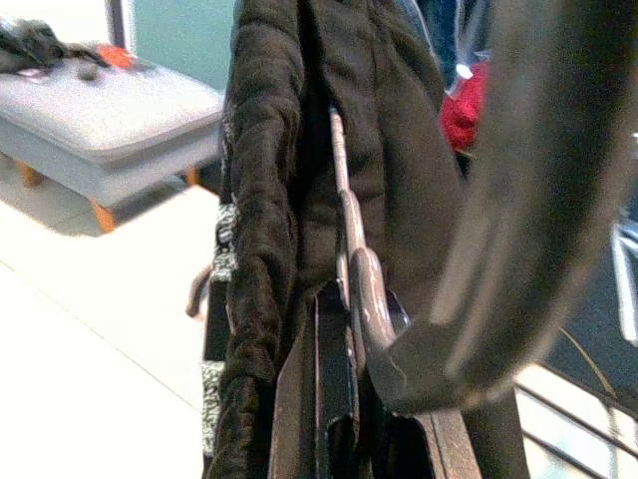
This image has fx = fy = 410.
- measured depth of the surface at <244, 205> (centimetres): 10.0
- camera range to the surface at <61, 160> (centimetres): 98.7
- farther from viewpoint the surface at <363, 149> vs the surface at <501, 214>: surface at <363, 149>
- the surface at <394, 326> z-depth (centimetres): 7.5
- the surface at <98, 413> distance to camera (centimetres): 78.8
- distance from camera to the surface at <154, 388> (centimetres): 84.3
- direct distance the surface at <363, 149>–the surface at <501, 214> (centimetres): 8.0
